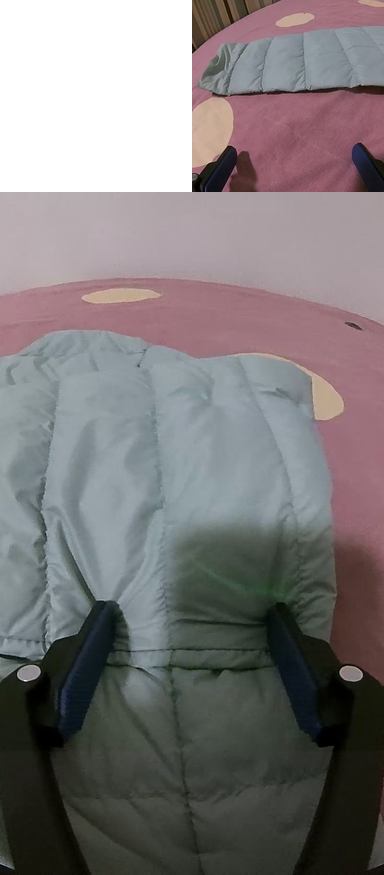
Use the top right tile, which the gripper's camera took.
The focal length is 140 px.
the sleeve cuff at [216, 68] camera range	7.4 inches
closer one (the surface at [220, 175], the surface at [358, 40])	The surface at [220, 175]
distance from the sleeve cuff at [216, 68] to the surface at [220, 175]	6.3 inches
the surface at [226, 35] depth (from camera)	15.9 inches
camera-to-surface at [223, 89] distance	6.7 inches
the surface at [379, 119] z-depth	4.0 inches
